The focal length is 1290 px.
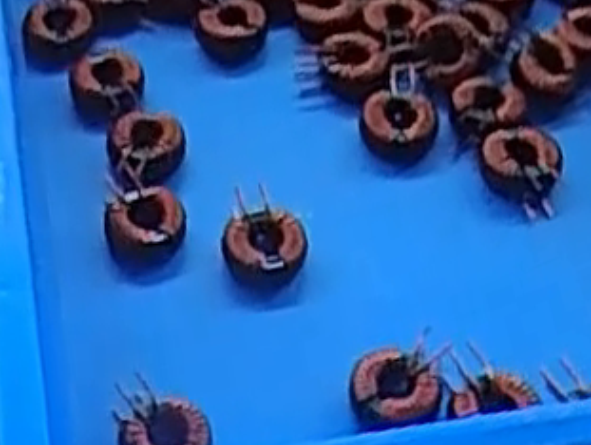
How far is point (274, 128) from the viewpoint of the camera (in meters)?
0.487

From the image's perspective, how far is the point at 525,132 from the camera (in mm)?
474

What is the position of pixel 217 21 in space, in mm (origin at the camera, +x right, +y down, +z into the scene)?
(-31, -79, 507)

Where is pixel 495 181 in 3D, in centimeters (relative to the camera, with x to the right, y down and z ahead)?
(7.1, -1.5, 47.3)

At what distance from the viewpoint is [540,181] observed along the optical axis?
46.8 centimetres

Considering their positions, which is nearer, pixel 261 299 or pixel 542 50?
pixel 261 299

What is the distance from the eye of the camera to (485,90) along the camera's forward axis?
49.1 cm

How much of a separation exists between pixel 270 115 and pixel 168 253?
0.257 ft

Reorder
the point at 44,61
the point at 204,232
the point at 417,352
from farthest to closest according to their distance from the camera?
the point at 44,61 > the point at 204,232 > the point at 417,352

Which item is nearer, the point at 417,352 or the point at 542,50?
the point at 417,352

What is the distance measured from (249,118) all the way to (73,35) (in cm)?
8.0

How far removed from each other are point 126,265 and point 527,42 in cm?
18.1

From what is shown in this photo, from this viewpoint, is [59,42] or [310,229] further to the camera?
[59,42]

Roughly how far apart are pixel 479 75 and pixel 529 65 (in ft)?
0.062

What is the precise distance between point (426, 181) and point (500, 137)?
0.030m

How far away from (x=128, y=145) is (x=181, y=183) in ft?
0.078

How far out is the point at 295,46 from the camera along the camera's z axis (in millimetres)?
510

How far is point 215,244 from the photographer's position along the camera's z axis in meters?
0.447

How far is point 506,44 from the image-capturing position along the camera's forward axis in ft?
1.671

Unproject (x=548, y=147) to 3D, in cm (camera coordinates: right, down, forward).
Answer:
(8.9, -2.7, 47.3)

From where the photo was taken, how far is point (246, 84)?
503 mm

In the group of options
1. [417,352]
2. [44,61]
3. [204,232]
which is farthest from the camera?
[44,61]

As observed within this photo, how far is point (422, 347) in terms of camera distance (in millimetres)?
410
